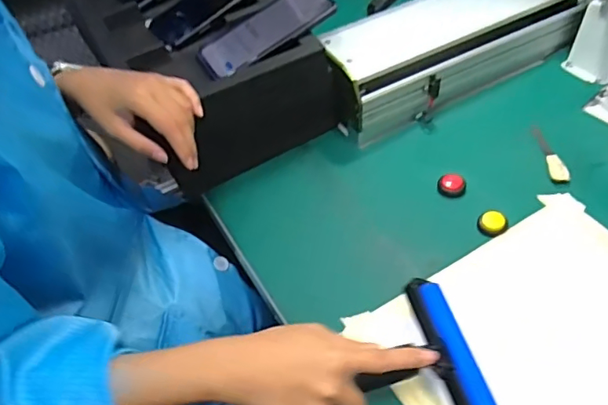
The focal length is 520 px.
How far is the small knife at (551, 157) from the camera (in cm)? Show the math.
Edge pixels: (535, 127), (563, 184)
Real span across the line of sight ≈ 7.6 cm
Span in the image = sqrt((563 - 535)^2 + (184 - 127)^2) = 64 px
Depth = focal length * real span / span in the image = 520 * 7.6 / 64 = 61.8 cm
